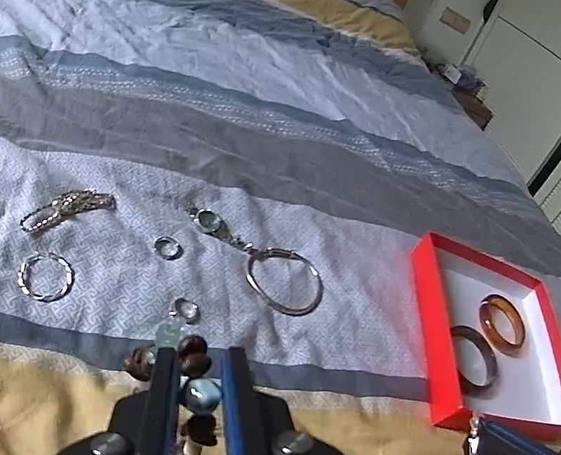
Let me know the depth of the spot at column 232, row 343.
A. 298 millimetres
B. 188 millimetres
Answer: A
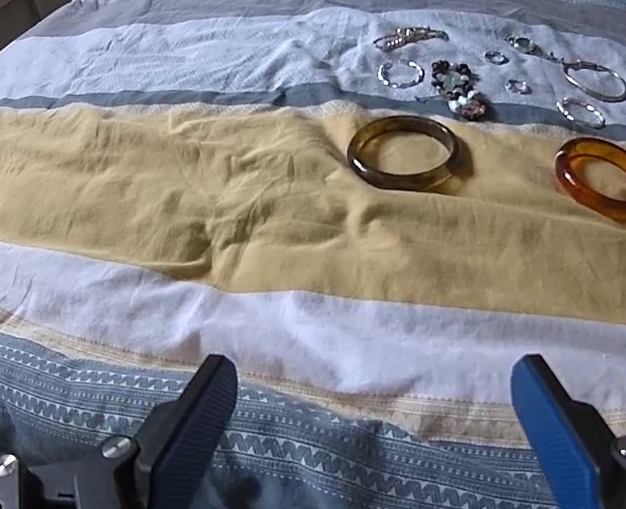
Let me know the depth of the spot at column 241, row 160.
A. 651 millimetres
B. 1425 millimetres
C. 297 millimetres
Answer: C
